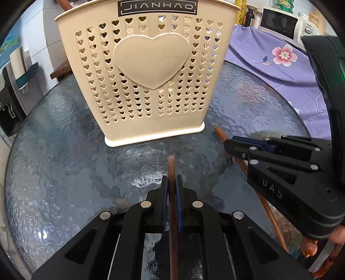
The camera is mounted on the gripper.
Find the distance between the beige holder at (146, 71) and the camera. Use inches. Use a full sentence.
=> The camera sees the beige holder at (146, 71) at a depth of 3.6 inches.
I'm wondering how far the spot at pixel (141, 50) is from the beige holder at (146, 71). Use inches. Use a full sentence.
=> The estimated distance from the spot at pixel (141, 50) to the beige holder at (146, 71) is 0.8 inches.
Which sits in front relative to the camera, the spot at pixel (204, 150) or the spot at pixel (84, 103)? Use a full sentence.
=> Between the spot at pixel (84, 103) and the spot at pixel (204, 150), the nearer to the camera turns out to be the spot at pixel (204, 150).
What's the extra depth of the spot at pixel (70, 72) beyond the spot at pixel (84, 139)? Use inches. Use a full sentence.
=> The spot at pixel (70, 72) sits deeper in the scene than the spot at pixel (84, 139), by 12.8 inches.
depth of the spot at pixel (137, 41)
Use inches. Tell me briefly.
=> The spot at pixel (137, 41) sits 2.7 inches from the camera.
